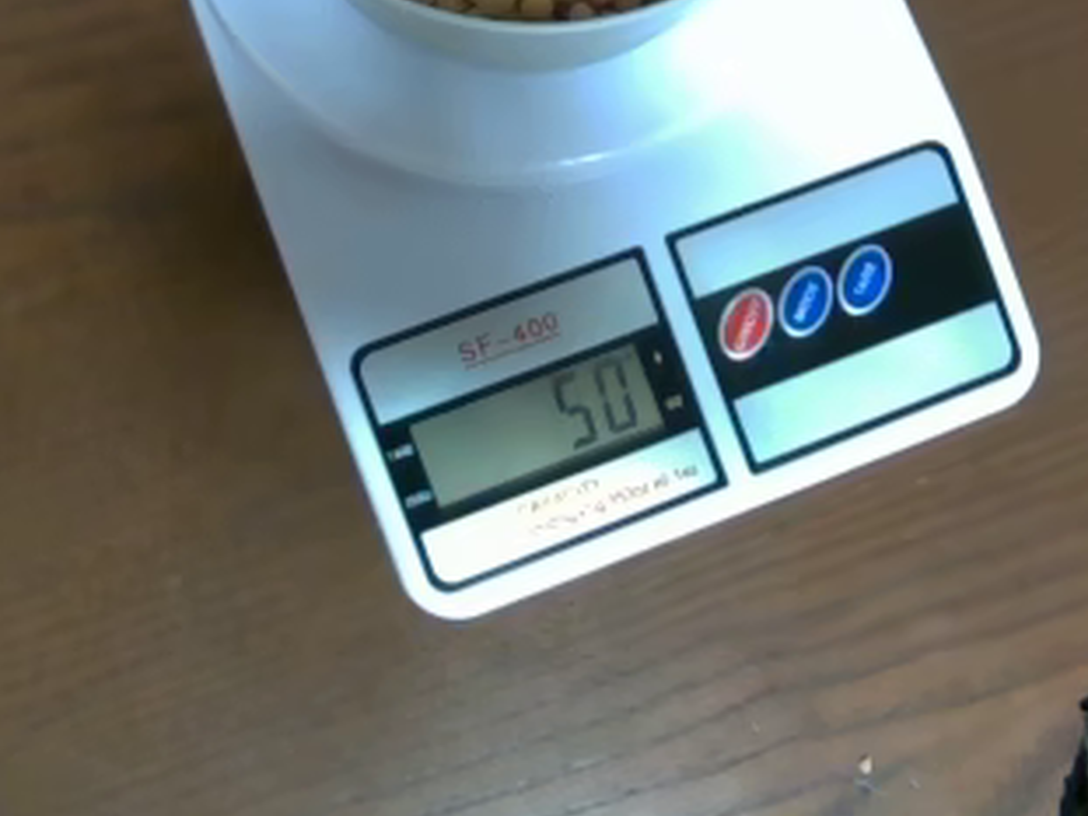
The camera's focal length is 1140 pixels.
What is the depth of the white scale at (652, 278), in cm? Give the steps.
Actual size ≈ 15.2 cm
Edges: (274, 227), (903, 0)
Size in pixels = √((903 − 274)² + (227 − 0)²) = 669 px
Depth = focal length × actual size / size in pixels = 1140 × 15.2 / 669 = 25.9 cm
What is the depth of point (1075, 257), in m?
0.282
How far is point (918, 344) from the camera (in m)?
0.257
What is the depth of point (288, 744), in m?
0.251
